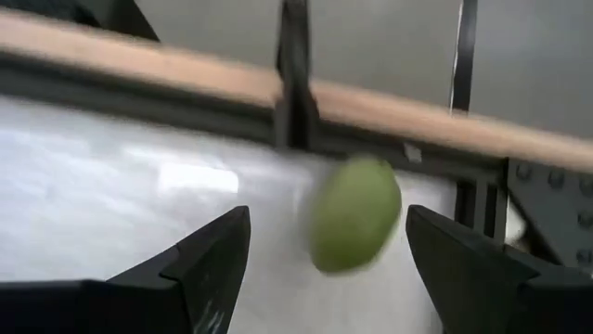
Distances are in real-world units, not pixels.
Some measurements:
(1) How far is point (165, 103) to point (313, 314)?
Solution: about 5.5 inches
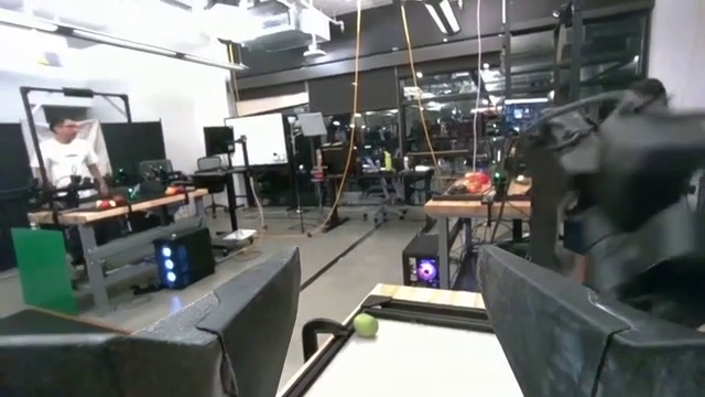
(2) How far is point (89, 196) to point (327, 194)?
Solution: about 105.6 inches
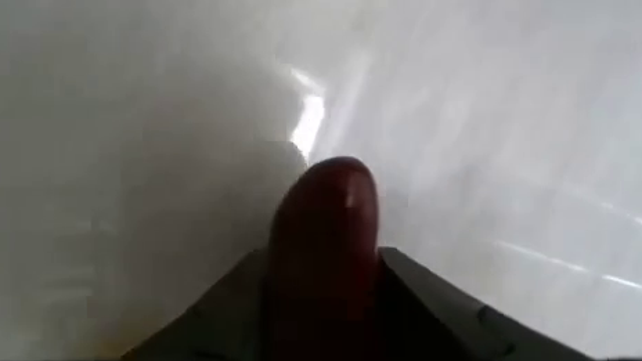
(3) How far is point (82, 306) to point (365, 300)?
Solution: about 3.0 inches
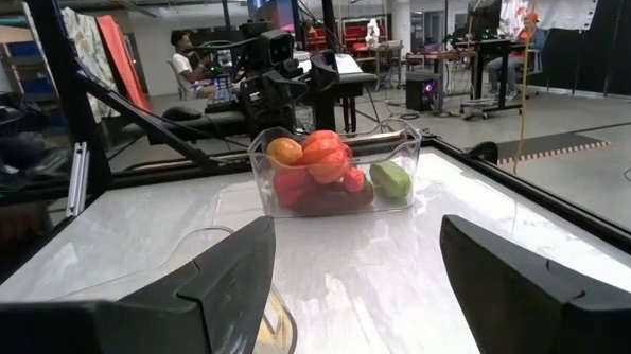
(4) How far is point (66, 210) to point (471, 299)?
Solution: about 29.8 inches
